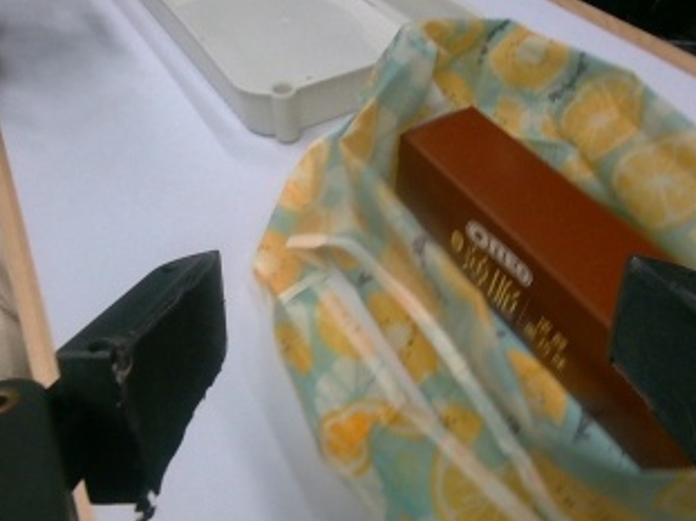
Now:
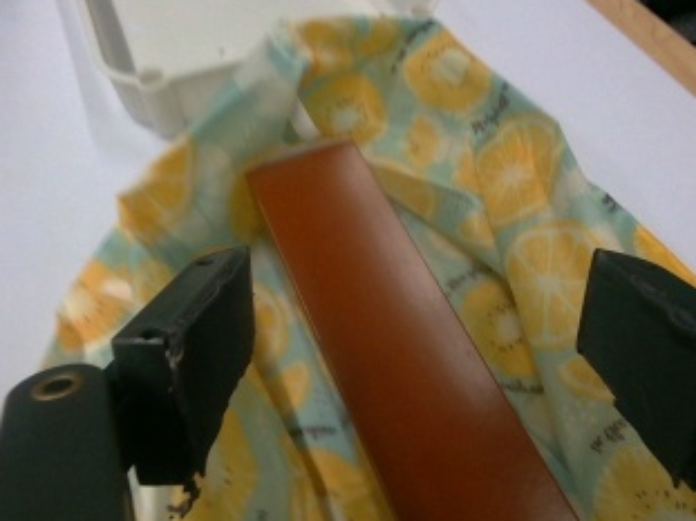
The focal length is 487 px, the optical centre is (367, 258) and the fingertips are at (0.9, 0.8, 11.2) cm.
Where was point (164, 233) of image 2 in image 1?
[360, 176]
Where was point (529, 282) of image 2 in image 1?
[641, 186]
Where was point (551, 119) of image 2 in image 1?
[627, 70]
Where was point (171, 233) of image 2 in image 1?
[363, 176]
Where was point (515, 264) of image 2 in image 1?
[624, 179]
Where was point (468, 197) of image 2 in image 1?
[563, 146]
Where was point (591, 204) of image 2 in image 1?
[679, 118]
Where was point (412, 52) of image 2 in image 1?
[495, 45]
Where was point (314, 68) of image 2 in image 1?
[437, 54]
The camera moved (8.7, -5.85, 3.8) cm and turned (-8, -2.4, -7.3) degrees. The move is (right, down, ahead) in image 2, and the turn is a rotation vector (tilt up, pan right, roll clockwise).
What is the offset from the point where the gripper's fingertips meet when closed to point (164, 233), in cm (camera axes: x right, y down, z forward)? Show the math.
Match in image 1: (360, 176)
Lens distortion: small
Corrected for the turn = (360, 176) rotated by (8, 2.4, 7.3) degrees = (396, 105)
Parallax in x = 396 - 164 = 232 px
Pixels from centre = 396 - 367 = 29 px
Depth = (focal length · move right - pixels from centre · move ahead) / parallax = (487 · 8.7 - 29 · 3.8) / 232 = (4236.9 - 110.2) / 232 = 4126.7 / 232 = 17.8 cm
Right of the camera = (x - centre x) · depth / focal length = (164 - 367) · 17.8 / 487 = -7.4 cm
Down from the camera = (y - centre y) · depth / focal length = (233 - 258) · 17.8 / 487 = -0.9 cm
From the fingertips = (right, down, depth) - fingertips = (-7.4, -0.9, 17.8) - (0.9, 0.8, 11.2) = (-8.3, -1.7, 6.6) cm
Would the fingertips close on that exact spot? no
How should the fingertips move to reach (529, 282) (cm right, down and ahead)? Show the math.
Match in image 1: (641, 186)
Lens distortion: small
Corrected for the turn = (641, 186) rotated by (8, 2.4, 7.3) degrees = (688, 151)
Parallax in x = 688 - 529 = 159 px
Pixels from centre = 688 - 367 = 321 px
Depth = (focal length · move right - pixels from centre · move ahead) / parallax = (487 · 8.7 - 321 · 3.8) / 159 = (4236.9 - 1219.8) / 159 = 3017.1 / 159 = 19.0 cm
Right of the camera = (x - centre x) · depth / focal length = (529 - 367) · 19.0 / 487 = 6.3 cm
Down from the camera = (y - centre y) · depth / focal length = (282 - 258) · 19.0 / 487 = 0.9 cm
From the fingertips = (right, down, depth) - fingertips = (6.3, 0.9, 19.0) - (0.9, 0.8, 11.2) = (5.4, 0.1, 7.8) cm
Would the fingertips close on that exact spot? no
